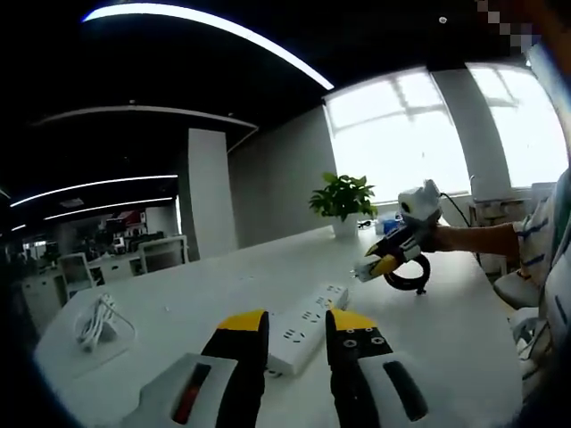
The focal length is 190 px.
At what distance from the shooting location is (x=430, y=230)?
0.910 feet

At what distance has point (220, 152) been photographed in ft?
9.369

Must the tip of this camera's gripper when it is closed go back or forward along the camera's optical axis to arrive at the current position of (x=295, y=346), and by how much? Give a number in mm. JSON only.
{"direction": "forward", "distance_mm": 49}

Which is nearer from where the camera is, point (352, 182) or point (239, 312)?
point (239, 312)

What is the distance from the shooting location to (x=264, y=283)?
46.4cm

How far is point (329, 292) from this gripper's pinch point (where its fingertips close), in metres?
0.189

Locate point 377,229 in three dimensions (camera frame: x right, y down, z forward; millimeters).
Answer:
(468, 24, 985)

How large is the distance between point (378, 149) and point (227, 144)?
274.1cm

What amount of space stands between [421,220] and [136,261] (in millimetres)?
2728

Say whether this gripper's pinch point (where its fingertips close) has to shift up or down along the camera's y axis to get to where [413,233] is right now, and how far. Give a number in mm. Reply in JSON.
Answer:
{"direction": "up", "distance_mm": 36}

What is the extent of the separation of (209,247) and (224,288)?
2.538 m

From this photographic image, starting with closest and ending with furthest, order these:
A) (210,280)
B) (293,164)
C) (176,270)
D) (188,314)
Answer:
(188,314) < (210,280) < (176,270) < (293,164)

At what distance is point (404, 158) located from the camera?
193.0 centimetres

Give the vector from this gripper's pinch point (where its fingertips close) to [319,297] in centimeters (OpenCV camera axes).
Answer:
(4.2, 6.1, 15.2)

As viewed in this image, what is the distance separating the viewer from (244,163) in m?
3.595

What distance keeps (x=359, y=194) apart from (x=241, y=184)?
321.3 cm

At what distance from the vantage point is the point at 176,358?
0.561 feet

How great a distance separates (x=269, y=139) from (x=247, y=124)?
500 mm

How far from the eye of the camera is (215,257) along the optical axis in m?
0.953

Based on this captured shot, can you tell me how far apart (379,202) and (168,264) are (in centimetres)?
243.6

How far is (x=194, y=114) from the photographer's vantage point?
2110mm

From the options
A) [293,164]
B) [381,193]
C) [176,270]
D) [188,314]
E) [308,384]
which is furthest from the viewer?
[293,164]

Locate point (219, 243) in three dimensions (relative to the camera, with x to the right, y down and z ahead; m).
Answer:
(-1.198, 0.299, 2.875)

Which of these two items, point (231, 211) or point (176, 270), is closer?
point (176, 270)

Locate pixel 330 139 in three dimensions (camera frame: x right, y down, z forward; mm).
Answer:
(518, -1220, 2454)

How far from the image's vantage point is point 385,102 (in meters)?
1.877
